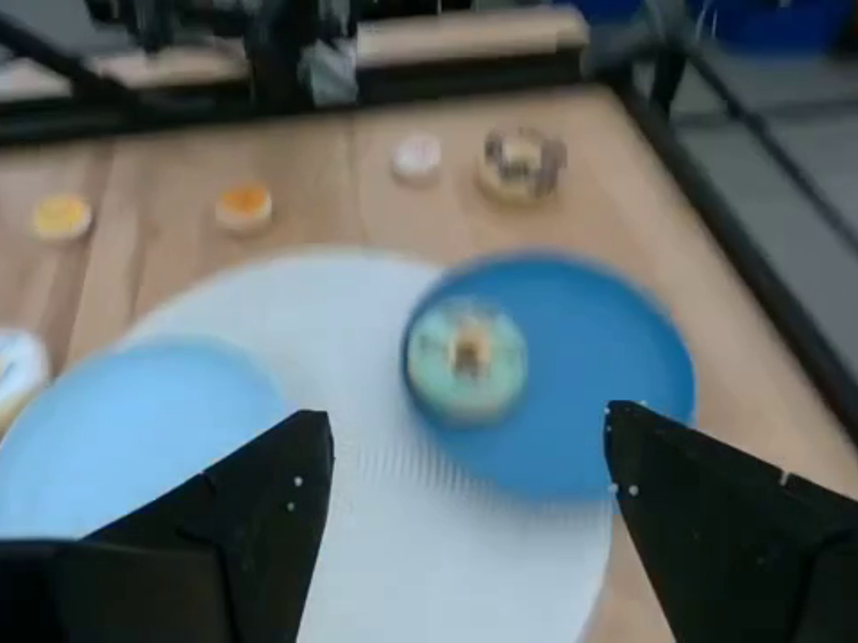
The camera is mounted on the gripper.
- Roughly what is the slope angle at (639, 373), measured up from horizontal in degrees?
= 16
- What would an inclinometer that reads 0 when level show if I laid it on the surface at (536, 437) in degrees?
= 13
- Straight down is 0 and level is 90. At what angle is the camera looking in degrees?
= 37
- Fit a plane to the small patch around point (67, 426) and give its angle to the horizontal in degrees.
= 27
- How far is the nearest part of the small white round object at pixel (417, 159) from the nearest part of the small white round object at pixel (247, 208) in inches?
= 4.8
